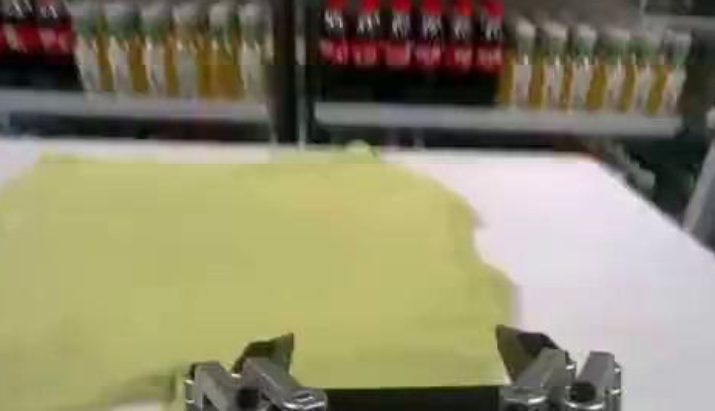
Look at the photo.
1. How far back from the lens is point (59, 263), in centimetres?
Roughly 38.3 centimetres.
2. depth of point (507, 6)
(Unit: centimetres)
Roughly 114.6 centimetres.
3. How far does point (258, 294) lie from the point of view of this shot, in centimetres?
Roughly 35.7 centimetres.
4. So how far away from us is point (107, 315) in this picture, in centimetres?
Roughly 33.3 centimetres.
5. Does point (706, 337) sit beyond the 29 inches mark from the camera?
Nope.
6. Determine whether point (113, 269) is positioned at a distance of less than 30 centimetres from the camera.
Nope.
